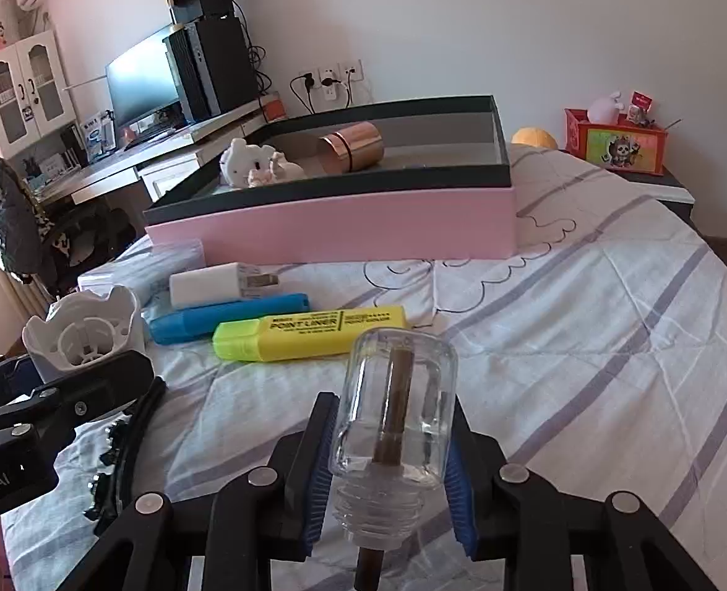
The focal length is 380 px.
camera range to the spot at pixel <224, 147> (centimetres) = 113.6
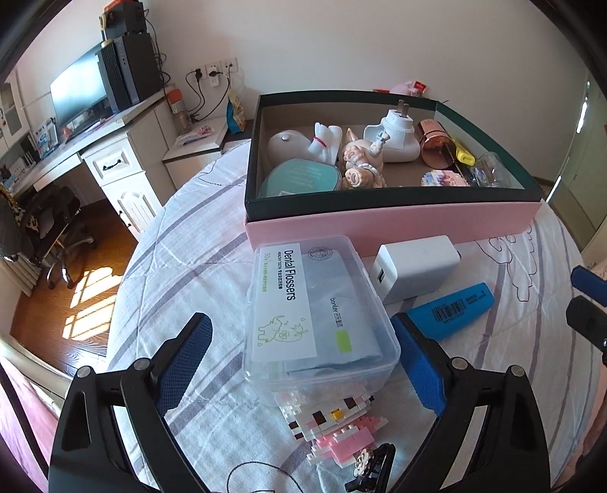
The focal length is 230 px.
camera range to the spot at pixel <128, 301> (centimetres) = 14.5
